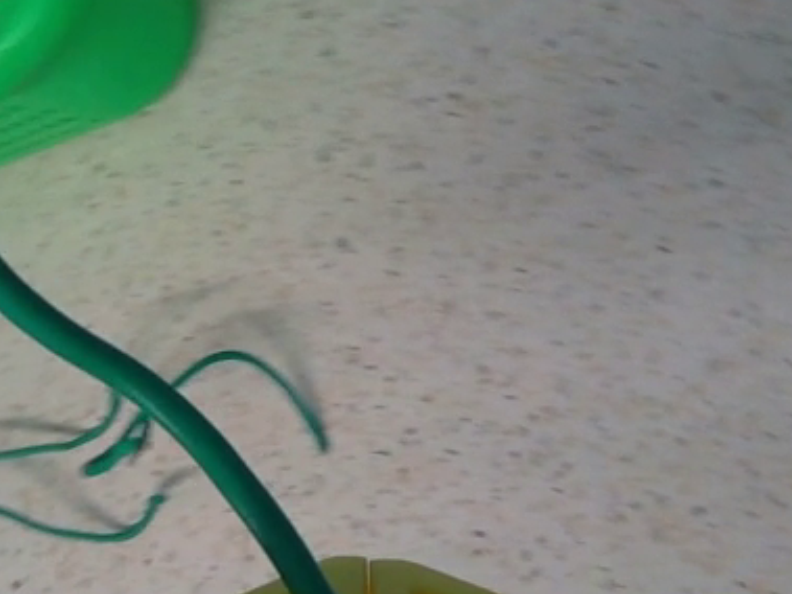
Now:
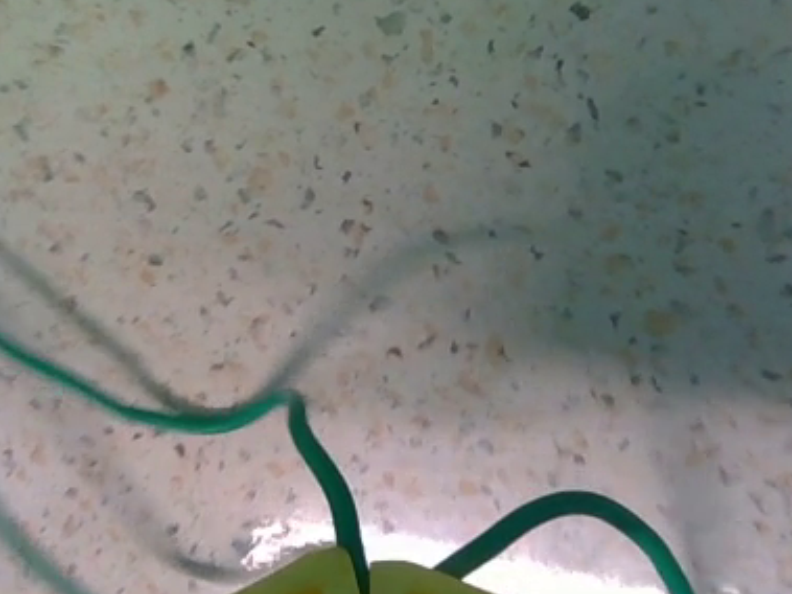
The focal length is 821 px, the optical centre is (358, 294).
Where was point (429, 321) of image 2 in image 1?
[200, 320]
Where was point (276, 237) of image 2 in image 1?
[138, 301]
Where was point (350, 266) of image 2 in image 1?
[167, 305]
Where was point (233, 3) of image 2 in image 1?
[115, 208]
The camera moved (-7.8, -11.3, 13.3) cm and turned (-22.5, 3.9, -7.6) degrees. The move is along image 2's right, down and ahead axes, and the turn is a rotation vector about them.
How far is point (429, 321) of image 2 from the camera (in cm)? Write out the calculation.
Same point in image 1: (200, 320)
Lens distortion: small
Without the rotation = (200, 320) rotated by (22.5, -3.9, 7.6) degrees = (147, -46)
Parallax in y = -46 − 321 = -367 px
Pixels from centre = -46 − 294 = -340 px
Depth = (focal length × move down − pixels from centre × move ahead) ÷ parallax = (821 × (-11.3) − (-340) × 13.3) ÷ (-367) = (-9277.3 − (-4522)) ÷ (-367) = -4755.3 ÷ (-367) = 13.0 cm
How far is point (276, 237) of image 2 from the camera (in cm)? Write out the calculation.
Same point in image 1: (138, 301)
Lens distortion: small
Without the rotation = (138, 301) rotated by (22.5, -3.9, 7.6) degrees = (78, -79)
Parallax in y = -79 − 237 = -316 px
Pixels from centre = -79 − 294 = -373 px
Depth = (focal length × move down − pixels from centre × move ahead) ÷ parallax = (821 × (-11.3) − (-373) × 13.3) ÷ (-316) = (-9277.3 − (-4960.9)) ÷ (-316) = -4316.4 ÷ (-316) = 13.7 cm
